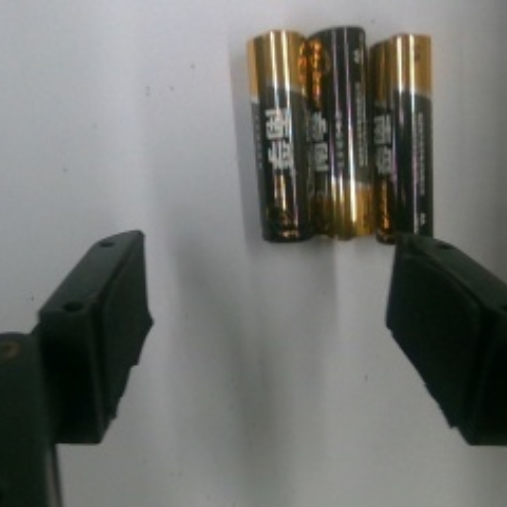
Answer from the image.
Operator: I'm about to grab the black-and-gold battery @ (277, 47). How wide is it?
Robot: ~0.013 meters
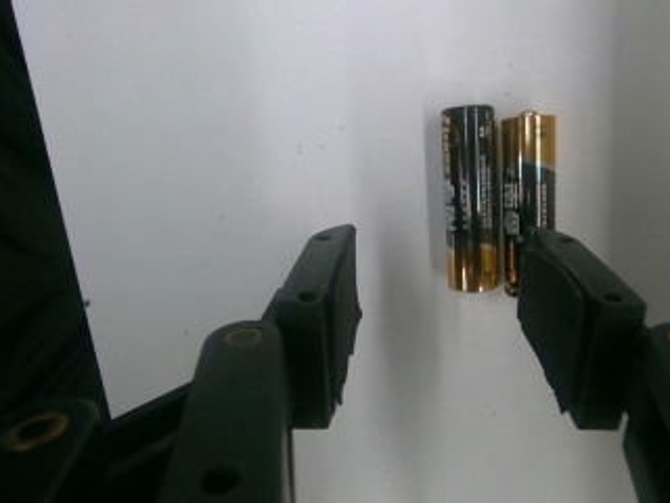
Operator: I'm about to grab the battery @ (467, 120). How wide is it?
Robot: ~0.014 meters
